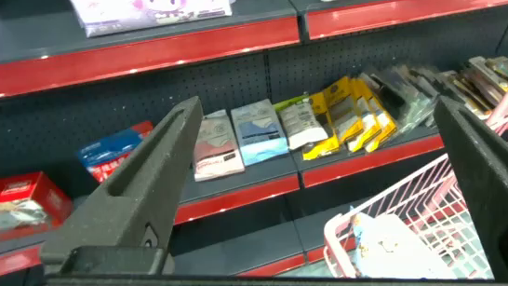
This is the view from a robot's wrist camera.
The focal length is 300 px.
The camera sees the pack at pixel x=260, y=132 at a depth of 0.78 m.
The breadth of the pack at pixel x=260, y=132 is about 0.12 m.
